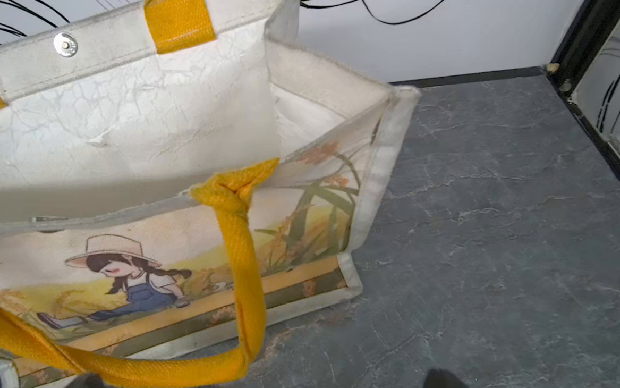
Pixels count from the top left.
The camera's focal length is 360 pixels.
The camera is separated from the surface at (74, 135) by 0.224 m.
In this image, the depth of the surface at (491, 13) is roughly 0.457 m.
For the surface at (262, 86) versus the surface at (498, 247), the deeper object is the surface at (498, 247).
